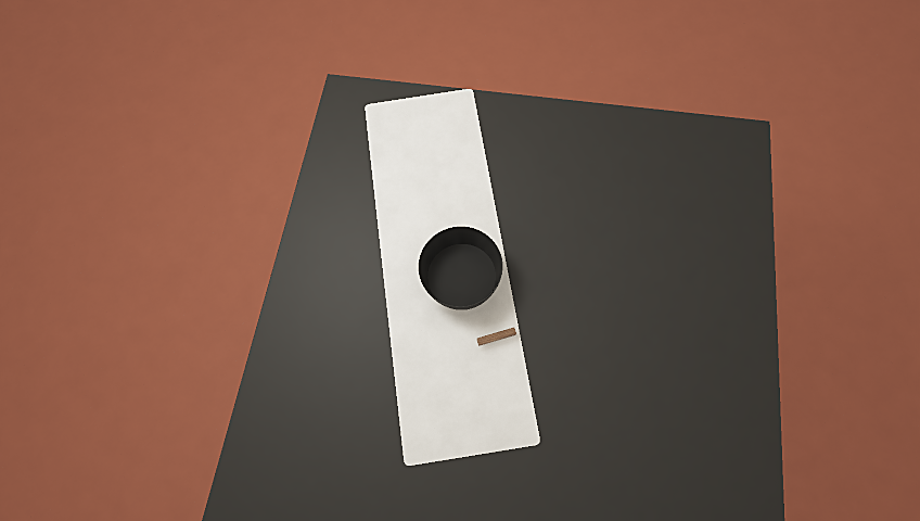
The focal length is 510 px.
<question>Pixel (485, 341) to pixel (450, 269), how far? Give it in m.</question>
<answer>0.137 m</answer>
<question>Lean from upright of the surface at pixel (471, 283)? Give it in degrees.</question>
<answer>90 degrees</answer>
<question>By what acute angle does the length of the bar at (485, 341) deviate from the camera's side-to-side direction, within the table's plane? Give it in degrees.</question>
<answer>16 degrees</answer>
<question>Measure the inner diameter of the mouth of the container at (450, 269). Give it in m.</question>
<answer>0.133 m</answer>
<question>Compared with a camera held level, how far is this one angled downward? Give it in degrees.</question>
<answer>72 degrees</answer>
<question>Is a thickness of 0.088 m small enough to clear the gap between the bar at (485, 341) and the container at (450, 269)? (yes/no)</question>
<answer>No</answer>
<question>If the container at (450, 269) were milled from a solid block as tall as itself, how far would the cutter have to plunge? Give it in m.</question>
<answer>0.058 m</answer>
